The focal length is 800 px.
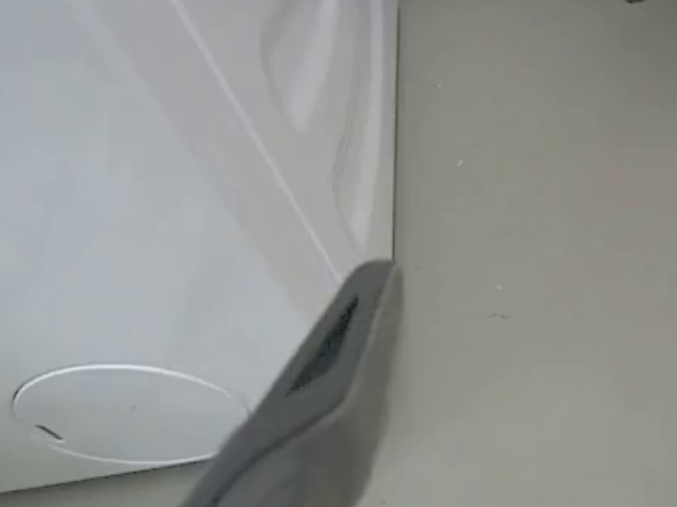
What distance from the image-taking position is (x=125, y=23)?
27.5 cm

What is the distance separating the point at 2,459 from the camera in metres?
0.487

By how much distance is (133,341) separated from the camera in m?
0.392

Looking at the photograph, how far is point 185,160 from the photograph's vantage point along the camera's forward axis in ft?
0.995

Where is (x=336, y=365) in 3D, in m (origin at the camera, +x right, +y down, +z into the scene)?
(0.000, 0.013, 0.096)

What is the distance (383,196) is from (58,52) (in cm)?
31.0

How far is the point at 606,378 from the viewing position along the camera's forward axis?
1.508 feet

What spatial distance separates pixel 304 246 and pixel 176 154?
105mm

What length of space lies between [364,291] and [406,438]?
0.394 metres

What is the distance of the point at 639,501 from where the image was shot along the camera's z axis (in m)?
0.408

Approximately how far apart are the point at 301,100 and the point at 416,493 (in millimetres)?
229

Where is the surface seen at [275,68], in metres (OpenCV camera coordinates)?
(-0.028, -0.089, 0.399)

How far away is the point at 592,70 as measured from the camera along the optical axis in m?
0.635

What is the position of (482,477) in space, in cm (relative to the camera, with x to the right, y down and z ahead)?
(8.1, 12.9, 45.3)

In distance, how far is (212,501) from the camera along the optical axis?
80 millimetres

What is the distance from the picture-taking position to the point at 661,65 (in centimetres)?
61.1

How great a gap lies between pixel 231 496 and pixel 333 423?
13 millimetres

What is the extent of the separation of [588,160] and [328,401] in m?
0.527
